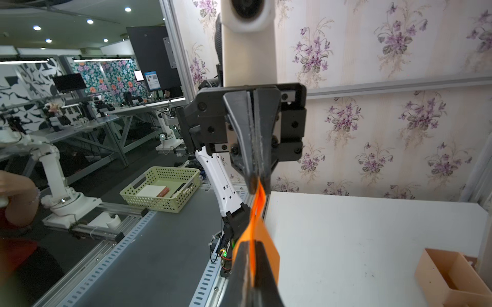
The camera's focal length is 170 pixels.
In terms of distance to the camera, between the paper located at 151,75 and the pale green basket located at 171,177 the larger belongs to the pale green basket.
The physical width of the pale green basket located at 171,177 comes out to 319mm.
